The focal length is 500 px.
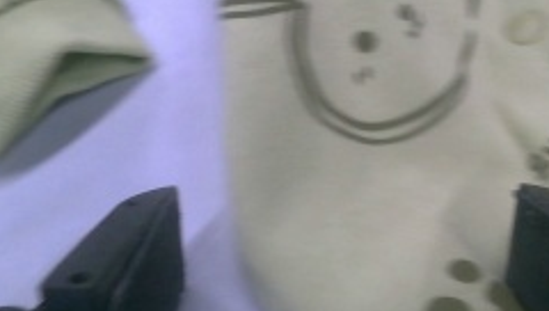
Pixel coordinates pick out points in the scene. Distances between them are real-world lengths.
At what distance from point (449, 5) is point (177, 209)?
87 mm

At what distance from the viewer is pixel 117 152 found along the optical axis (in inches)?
4.90

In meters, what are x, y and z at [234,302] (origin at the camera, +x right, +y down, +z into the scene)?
(-0.008, 0.031, 0.102)

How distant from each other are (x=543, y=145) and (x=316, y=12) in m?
0.061

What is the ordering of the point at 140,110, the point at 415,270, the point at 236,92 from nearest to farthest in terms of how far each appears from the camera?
the point at 415,270, the point at 236,92, the point at 140,110

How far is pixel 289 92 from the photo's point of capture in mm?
109

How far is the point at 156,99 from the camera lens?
133 millimetres

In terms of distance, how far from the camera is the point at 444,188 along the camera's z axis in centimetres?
10.3

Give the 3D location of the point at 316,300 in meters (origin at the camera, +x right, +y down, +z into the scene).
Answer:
(0.008, 0.027, 0.092)

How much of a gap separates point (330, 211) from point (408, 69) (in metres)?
0.045

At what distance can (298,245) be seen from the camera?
0.090 meters

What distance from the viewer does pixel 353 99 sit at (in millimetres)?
114

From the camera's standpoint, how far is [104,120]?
0.130m

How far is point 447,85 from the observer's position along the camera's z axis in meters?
0.120

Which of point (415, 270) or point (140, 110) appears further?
point (140, 110)

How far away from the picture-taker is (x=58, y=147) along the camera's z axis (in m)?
0.126

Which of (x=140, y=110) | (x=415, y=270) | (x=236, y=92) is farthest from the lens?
(x=140, y=110)

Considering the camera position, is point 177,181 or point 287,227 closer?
point 287,227

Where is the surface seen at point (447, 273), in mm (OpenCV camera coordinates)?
(31, 21, 86)

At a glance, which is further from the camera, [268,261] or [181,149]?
[181,149]

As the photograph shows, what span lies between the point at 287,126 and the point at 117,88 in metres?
0.054

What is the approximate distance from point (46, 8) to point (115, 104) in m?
0.027
